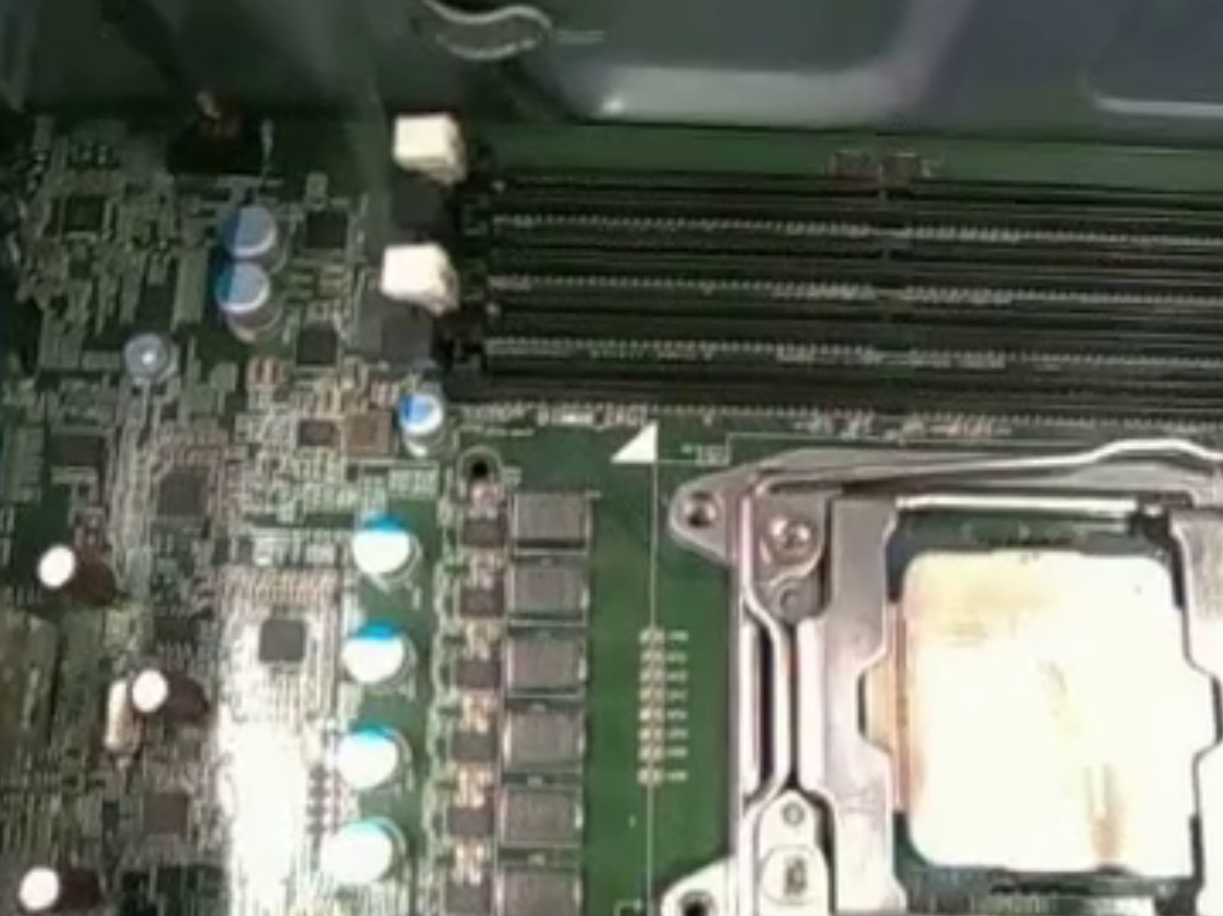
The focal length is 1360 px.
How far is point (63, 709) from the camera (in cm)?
18.9
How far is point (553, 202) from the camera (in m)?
0.206
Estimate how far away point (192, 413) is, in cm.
20.1
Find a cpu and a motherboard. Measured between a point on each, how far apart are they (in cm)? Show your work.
Cpu: at (1047, 692), depth: about 18.8 cm
Motherboard: at (253, 692), depth: about 19.1 cm
Difference across the image: about 11.1 cm
Depth difference = 19.1 - 18.8 = 0.3 cm
Total distance = sqrt(difference across the image^2 + depth difference^2) = sqrt(11.1^2 + 0.3^2) = 11.1 cm
